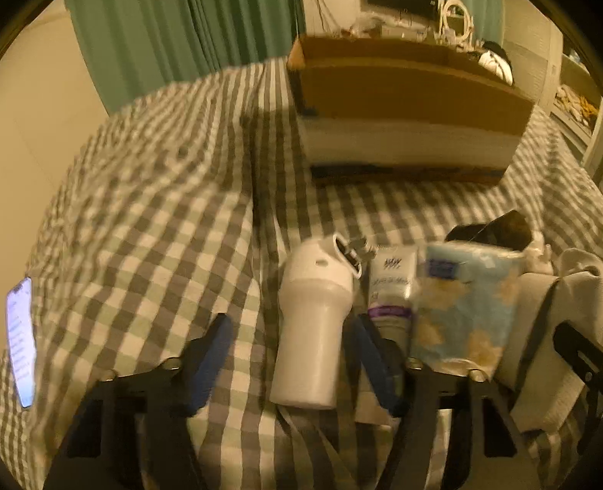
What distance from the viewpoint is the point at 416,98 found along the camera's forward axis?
0.123 meters

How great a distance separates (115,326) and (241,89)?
441mm

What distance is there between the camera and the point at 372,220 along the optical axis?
18.5 cm

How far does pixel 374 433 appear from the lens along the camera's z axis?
0.317 ft

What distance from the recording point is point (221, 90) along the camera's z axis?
36.5 cm

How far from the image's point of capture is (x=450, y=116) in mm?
134

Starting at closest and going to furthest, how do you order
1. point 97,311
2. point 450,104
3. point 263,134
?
point 97,311
point 450,104
point 263,134

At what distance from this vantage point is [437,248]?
9.8 centimetres

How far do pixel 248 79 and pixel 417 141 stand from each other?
0.417m

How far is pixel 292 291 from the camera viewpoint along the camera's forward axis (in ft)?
0.410

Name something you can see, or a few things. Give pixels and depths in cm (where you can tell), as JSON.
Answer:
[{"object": "pale blue tissue pack", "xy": [466, 302]}, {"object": "lit phone", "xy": [21, 340]}, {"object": "purple band", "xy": [390, 311]}, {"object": "white bottle", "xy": [312, 325], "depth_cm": 11.5}]

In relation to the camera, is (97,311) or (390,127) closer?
(97,311)

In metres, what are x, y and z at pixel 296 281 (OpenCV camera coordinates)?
(-0.003, 0.020, 0.126)

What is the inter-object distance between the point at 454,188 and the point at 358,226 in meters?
0.122

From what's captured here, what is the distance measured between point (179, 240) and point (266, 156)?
0.141 meters

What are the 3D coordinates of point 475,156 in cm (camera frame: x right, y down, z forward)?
(17.0, -8.8, 17.1)

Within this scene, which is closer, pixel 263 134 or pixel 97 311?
pixel 97 311

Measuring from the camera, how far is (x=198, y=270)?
0.467ft
